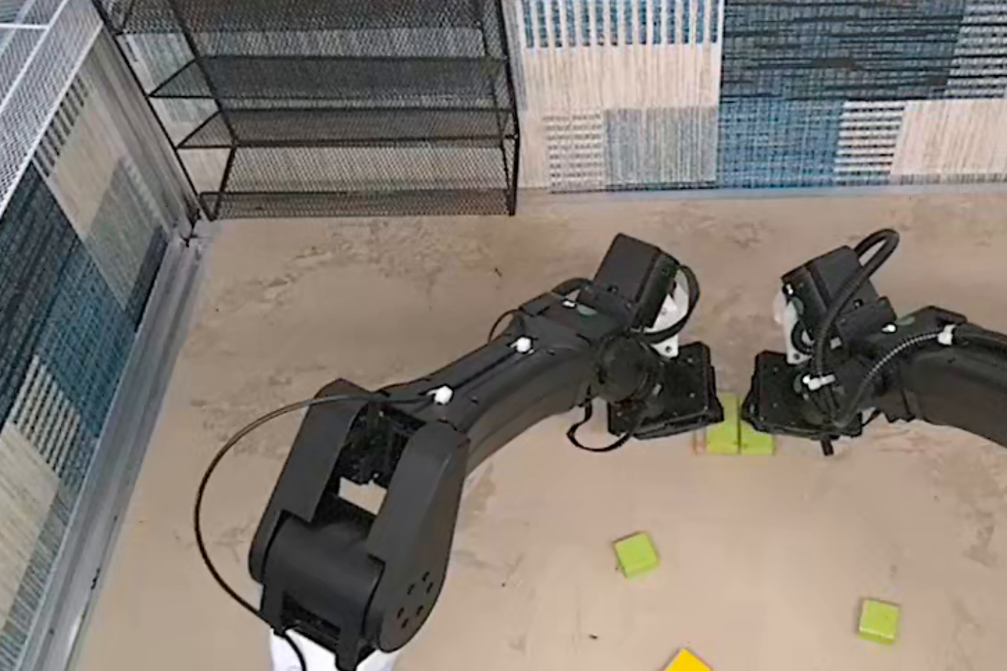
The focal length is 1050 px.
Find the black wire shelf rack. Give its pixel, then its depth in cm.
(300, 63), 112.6 cm
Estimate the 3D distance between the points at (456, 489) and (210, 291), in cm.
70.5
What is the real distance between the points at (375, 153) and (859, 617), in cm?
73.4
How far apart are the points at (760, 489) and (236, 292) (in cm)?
60.6
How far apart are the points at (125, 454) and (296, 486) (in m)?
0.58
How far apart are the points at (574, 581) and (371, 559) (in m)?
0.41
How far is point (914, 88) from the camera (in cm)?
116.7
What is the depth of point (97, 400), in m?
1.09
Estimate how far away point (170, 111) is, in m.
1.16
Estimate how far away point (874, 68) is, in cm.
115.0
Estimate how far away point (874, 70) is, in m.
1.15
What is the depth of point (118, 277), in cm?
114.2
